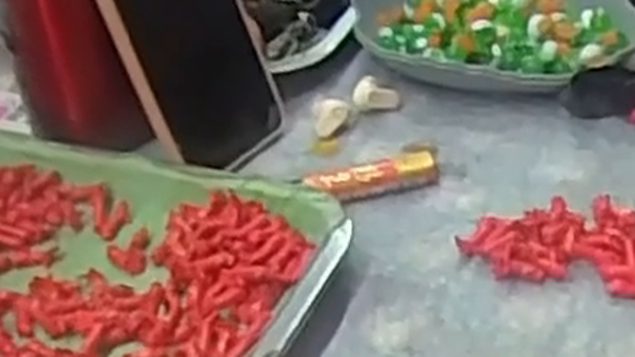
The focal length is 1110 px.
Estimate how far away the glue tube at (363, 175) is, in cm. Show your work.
Endpoints: (303, 185), (437, 156)
Physical size ≈ 6.9 cm
Size in pixels = √((437 - 303)² + (185 - 156)²) = 137 px
Depth = focal length × physical size / size in pixels = 1110 × 6.9 / 137 = 55.9 cm
